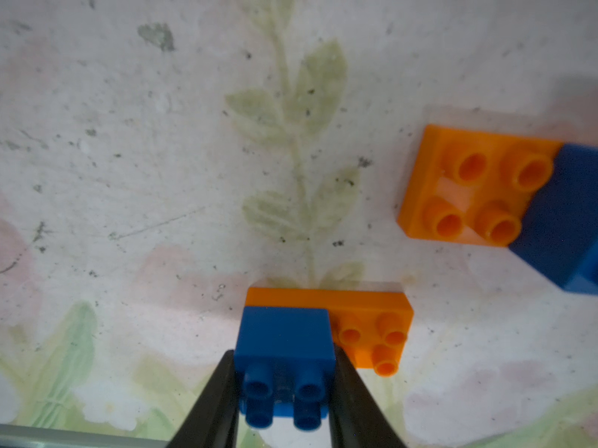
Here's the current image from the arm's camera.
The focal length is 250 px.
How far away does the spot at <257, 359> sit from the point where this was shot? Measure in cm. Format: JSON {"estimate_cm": 8.1}
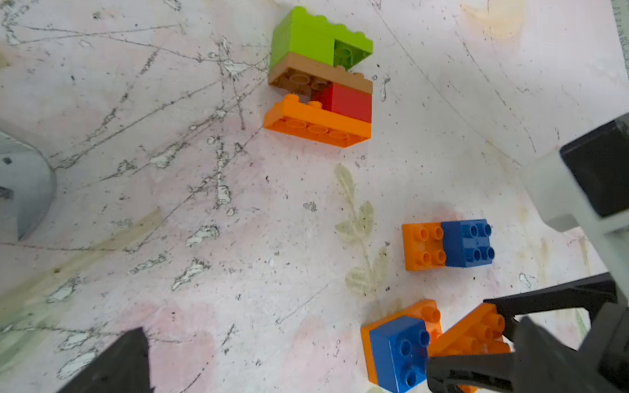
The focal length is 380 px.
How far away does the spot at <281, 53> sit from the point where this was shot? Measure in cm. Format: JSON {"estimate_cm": 23.0}
